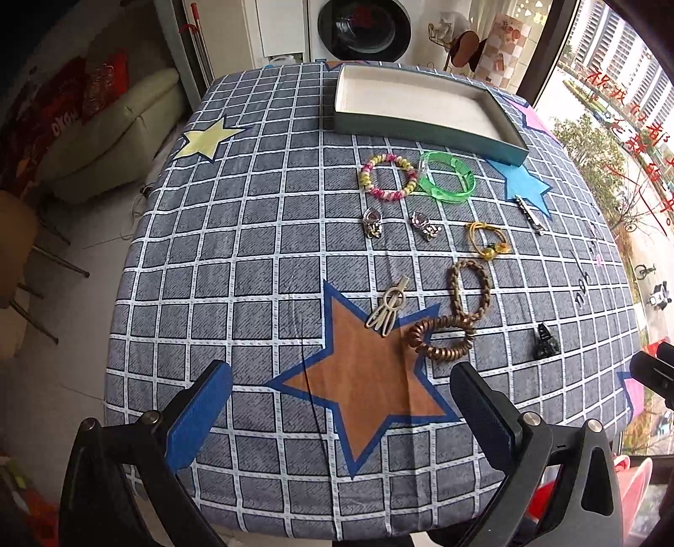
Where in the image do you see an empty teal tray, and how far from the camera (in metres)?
[421,105], 0.334 metres

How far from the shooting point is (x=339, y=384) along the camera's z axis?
196 millimetres

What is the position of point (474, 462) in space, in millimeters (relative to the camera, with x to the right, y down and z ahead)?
(119, 155, 169)

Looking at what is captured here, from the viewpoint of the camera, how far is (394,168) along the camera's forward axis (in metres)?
0.277

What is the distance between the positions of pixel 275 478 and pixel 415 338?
6.52 inches

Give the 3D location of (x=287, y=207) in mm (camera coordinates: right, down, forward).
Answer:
(-54, -83, 257)

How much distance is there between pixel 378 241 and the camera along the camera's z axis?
0.796 ft

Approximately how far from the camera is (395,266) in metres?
0.232

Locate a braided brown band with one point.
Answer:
[470, 290]

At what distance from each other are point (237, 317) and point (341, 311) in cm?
9.1

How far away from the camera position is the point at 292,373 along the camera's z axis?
0.198 m

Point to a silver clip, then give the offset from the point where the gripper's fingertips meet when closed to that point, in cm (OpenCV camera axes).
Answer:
(529, 214), offset (24.1, -12.7, 12.5)

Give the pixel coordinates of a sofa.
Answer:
(105, 139)

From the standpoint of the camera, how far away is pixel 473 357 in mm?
203

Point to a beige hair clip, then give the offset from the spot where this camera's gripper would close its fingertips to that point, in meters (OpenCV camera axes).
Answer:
(389,306), offset (0.042, -0.018, 0.086)

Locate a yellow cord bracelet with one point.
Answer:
(486, 238)

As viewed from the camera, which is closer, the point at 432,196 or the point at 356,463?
the point at 356,463

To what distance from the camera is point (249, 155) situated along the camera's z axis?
0.942ft

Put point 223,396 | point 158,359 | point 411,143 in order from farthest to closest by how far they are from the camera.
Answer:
1. point 411,143
2. point 158,359
3. point 223,396

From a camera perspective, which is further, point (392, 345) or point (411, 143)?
point (411, 143)

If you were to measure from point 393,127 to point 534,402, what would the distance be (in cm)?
35.5

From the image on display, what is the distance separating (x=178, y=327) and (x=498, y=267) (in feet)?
1.059

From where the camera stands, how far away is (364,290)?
224 mm
